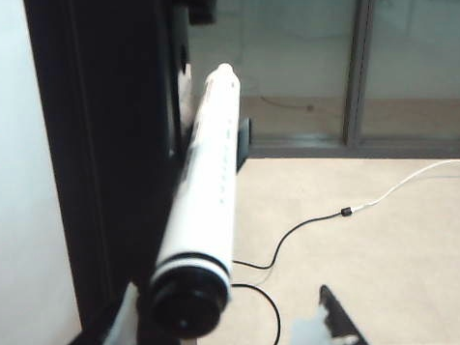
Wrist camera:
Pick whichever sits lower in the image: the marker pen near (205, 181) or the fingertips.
In the image, the fingertips appear lower than the marker pen near (205, 181).
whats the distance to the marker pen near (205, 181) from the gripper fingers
Around 2.6 cm to the marker pen near (205, 181).
